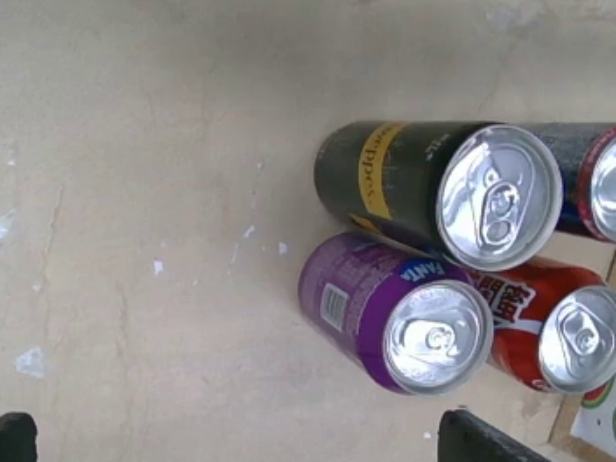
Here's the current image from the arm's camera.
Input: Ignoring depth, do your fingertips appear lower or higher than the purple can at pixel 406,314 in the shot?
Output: lower
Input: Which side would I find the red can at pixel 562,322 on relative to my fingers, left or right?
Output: right
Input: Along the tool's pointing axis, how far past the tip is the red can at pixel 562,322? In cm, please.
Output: ~12.8 centimetres
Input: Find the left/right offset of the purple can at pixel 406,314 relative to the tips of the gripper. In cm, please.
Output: right 6.7 centimetres
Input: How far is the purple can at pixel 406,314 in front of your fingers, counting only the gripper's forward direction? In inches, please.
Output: ~4.6 inches
